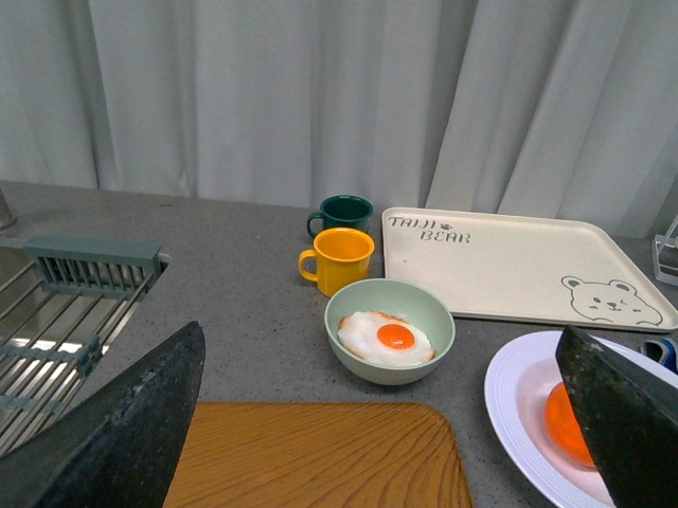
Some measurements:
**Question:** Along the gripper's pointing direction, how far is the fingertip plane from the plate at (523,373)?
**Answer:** 9 in

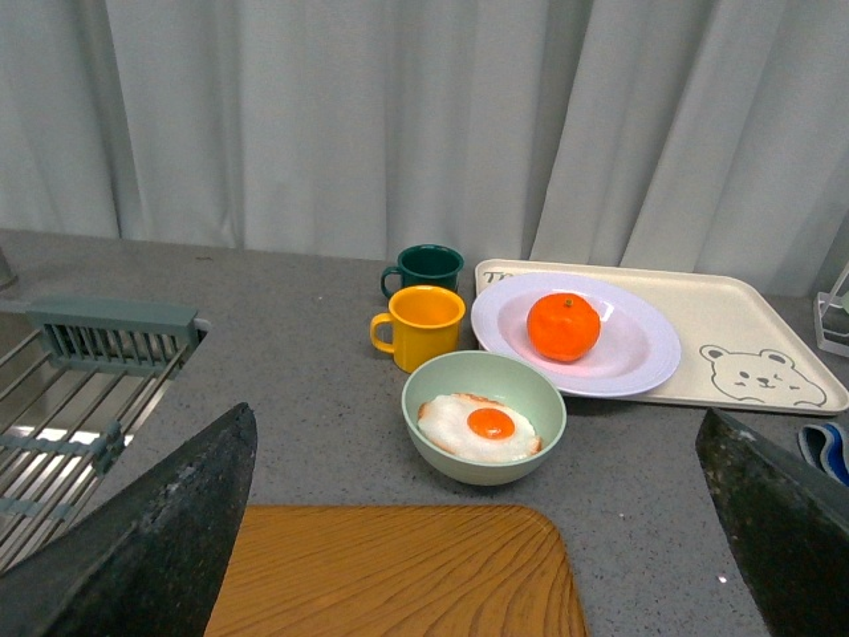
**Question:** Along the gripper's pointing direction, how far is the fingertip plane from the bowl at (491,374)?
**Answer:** 13 in

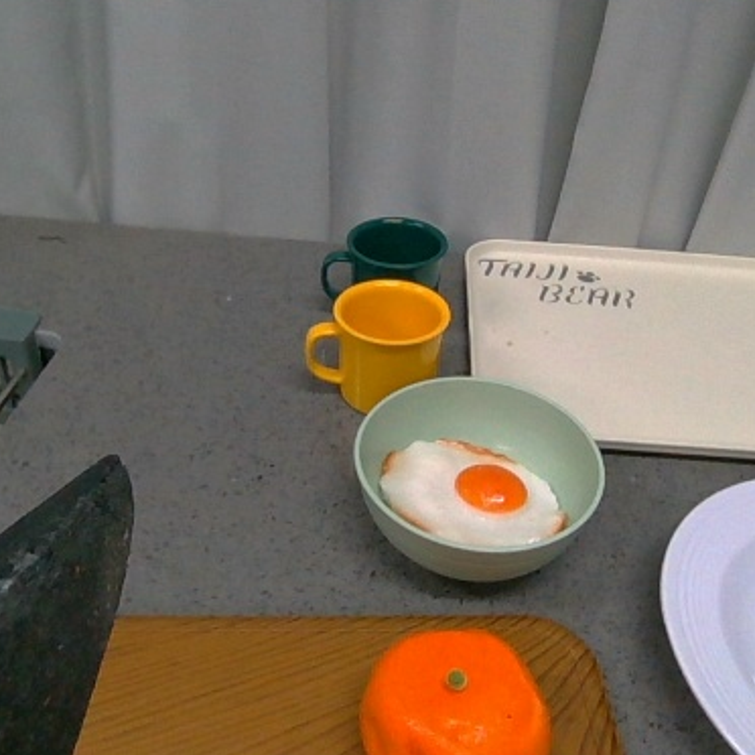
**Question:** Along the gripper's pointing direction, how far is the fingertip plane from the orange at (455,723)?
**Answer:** 4 in

